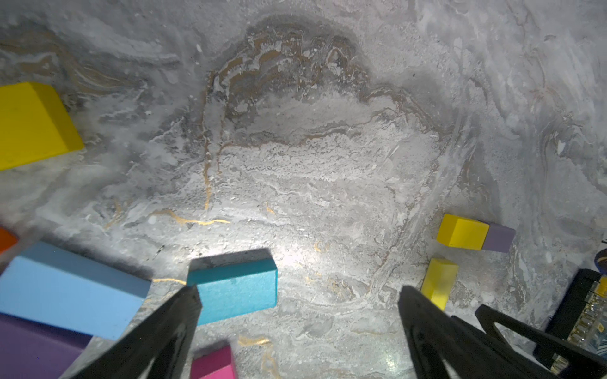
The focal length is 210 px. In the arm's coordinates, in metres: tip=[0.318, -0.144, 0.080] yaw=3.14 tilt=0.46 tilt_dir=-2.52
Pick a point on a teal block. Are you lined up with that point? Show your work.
Teal block: at (234, 289)
Going straight down, the gripper lands at: (263, 233)
Gap right in the picture ≈ -0.024 m
Gap up in the picture ≈ -0.028 m
Picture right, in the arm's axes = (cos(yaw), sin(yaw)) = (cos(3.14), sin(3.14)) = (-1.000, 0.002)
Picture up, in the arm's axes = (-sin(yaw), cos(yaw)) = (-0.002, -1.000)
Move = gap right × picture right + gap up × picture up = -0.024 × (-1.000, 0.002) + (-0.028) × (-0.002, -1.000) = (0.024, 0.028) m
New position = tip + move = (0.318, -0.144) + (0.024, 0.028) = (0.342, -0.116) m
Distance to move = √(0.024² + 0.028²) = 0.037 m
Lined up (within 0.02 m)? 0.037 ≥ 0.02, so no
